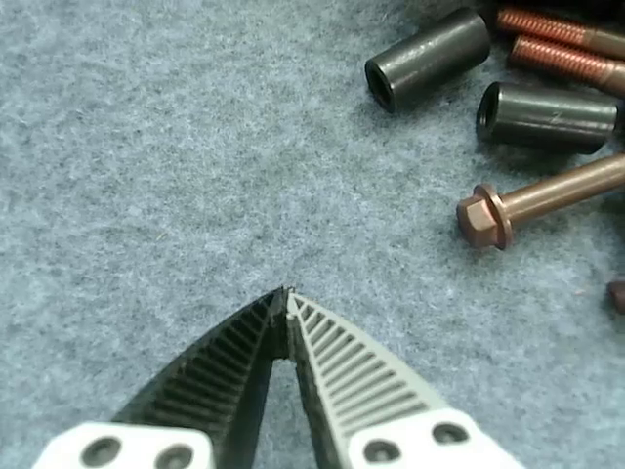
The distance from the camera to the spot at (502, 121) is 12.7 cm.
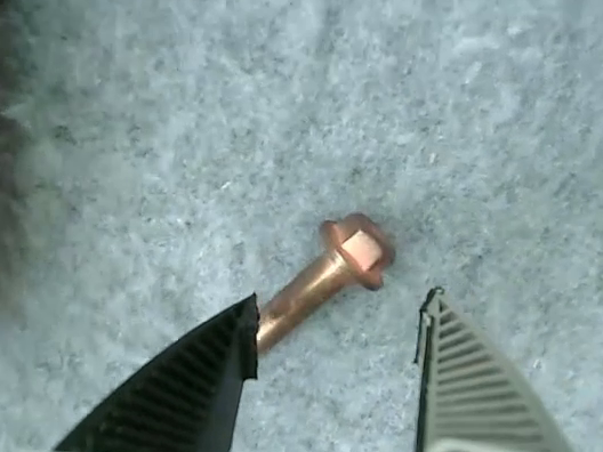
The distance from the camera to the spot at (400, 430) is 16.7 cm.
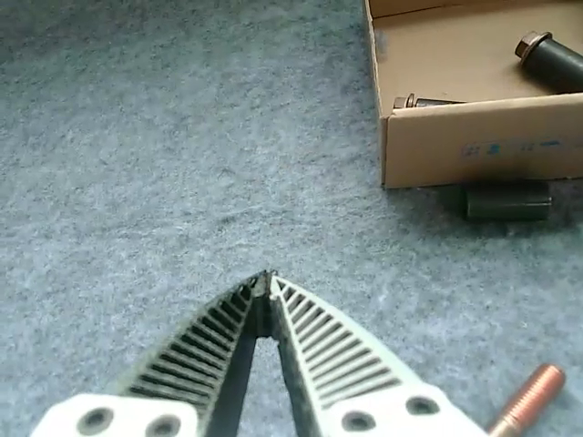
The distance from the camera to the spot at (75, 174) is 26.1 cm.
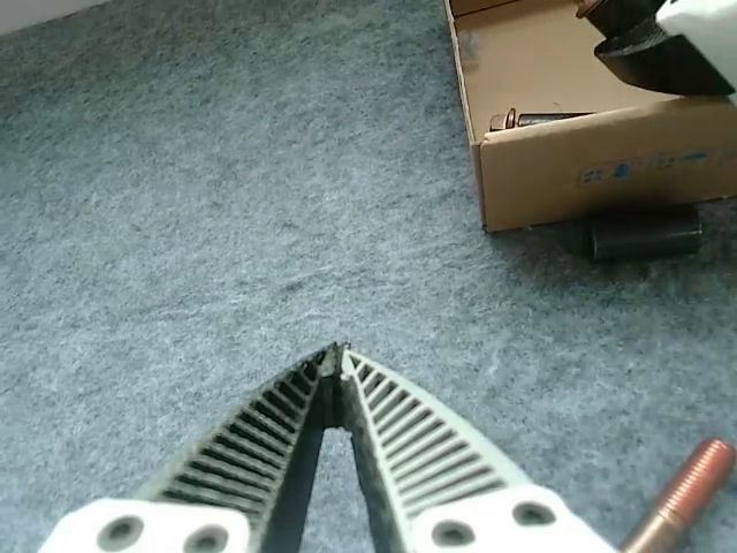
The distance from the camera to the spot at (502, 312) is 19.1 cm.
